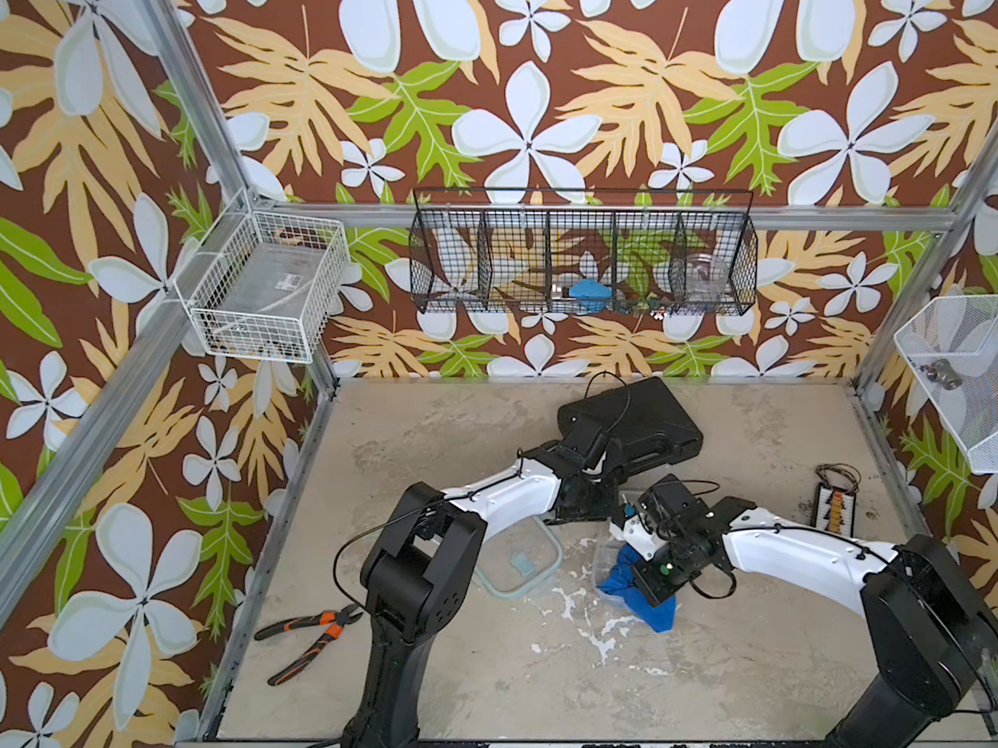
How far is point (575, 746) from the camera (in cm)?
79.1
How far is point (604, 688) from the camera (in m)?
0.835
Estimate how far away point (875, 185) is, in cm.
92.3
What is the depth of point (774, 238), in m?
1.003
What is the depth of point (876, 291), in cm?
109.0
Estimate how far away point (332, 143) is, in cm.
87.3
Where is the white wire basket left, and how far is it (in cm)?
(270, 285), 87.0 cm
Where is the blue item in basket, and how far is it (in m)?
(591, 295), 0.956 m
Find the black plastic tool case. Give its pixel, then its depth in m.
(627, 428), 1.061 m
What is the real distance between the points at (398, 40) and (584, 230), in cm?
37.4
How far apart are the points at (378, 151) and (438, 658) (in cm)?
80.0
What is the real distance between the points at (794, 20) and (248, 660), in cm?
120.0
